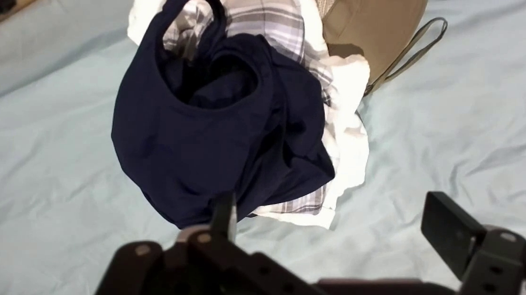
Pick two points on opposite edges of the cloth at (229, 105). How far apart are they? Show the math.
Actual size ≈ 20.6 cm
Edge pixels: (112, 123), (321, 91)
Apparent size = √((321 − 112)² + (123 − 91)²) = 211 px
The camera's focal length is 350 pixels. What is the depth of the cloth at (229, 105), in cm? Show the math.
Distance = focal length × actual size / apparent size = 350 × 20.6 / 211 = 34.2 cm
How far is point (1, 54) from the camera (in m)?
0.541
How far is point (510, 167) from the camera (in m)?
0.541
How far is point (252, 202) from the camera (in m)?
0.369
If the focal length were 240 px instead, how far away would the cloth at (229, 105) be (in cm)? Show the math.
Distance = focal length × actual size / apparent size = 240 × 20.6 / 211 = 23.4 cm
